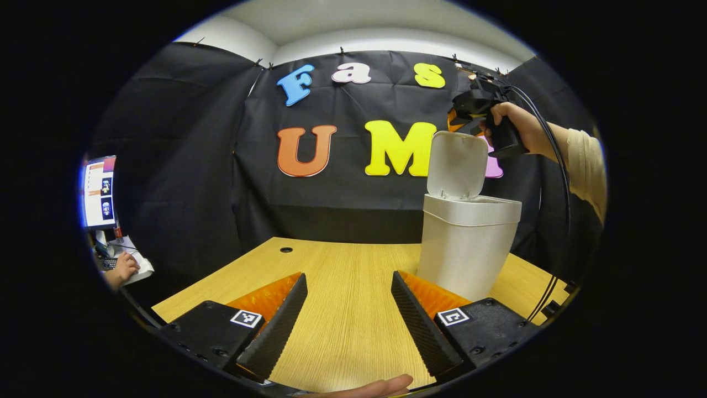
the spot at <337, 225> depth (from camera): 742 millimeters
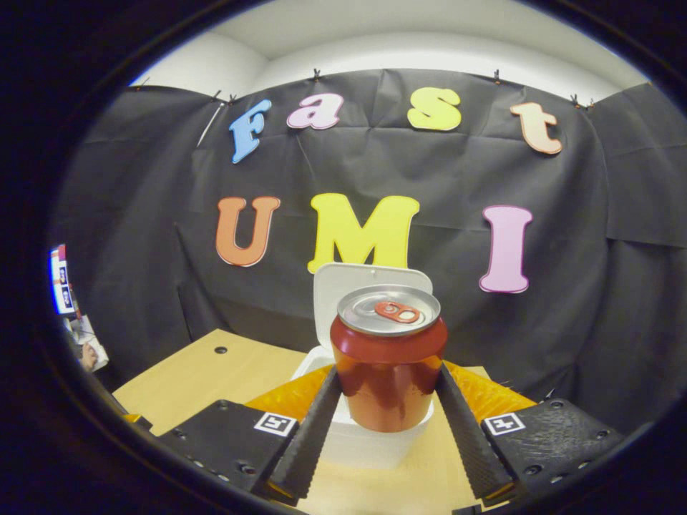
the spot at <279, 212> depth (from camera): 796 millimeters
